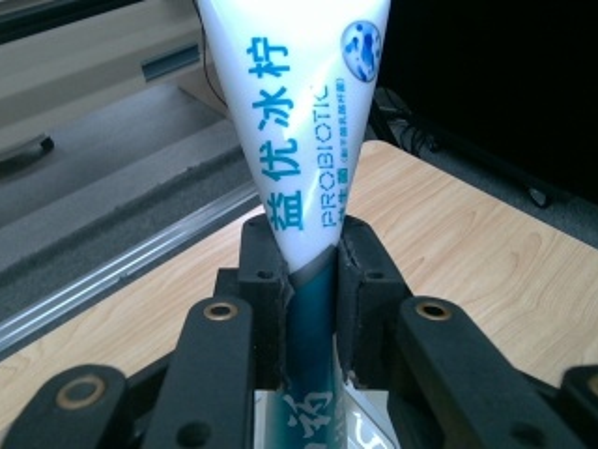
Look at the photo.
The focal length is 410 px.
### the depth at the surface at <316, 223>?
approximately 88 millimeters

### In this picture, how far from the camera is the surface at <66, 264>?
approximately 1187 millimeters

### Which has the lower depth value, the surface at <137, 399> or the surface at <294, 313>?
the surface at <137, 399>

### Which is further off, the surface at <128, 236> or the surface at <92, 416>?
the surface at <128, 236>

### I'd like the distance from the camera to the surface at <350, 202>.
approximately 497 millimeters

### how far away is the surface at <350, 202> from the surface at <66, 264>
approximately 1051 millimeters

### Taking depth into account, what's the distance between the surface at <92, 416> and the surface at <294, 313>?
approximately 49 millimeters

